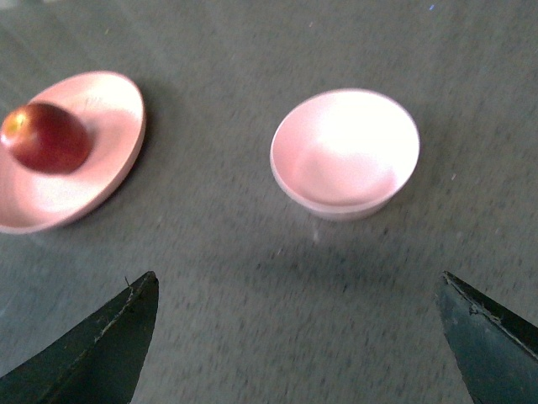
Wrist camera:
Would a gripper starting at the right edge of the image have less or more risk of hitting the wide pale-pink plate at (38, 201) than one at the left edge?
less
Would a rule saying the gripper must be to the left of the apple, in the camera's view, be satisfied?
no
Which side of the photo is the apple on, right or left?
left
